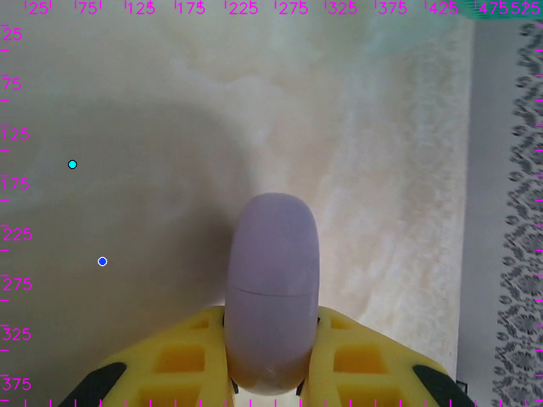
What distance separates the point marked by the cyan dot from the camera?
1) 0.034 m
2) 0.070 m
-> 2)
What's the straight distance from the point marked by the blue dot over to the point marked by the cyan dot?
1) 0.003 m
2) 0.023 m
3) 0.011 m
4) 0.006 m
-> 2)
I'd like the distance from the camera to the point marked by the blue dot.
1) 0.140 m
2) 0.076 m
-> 2)
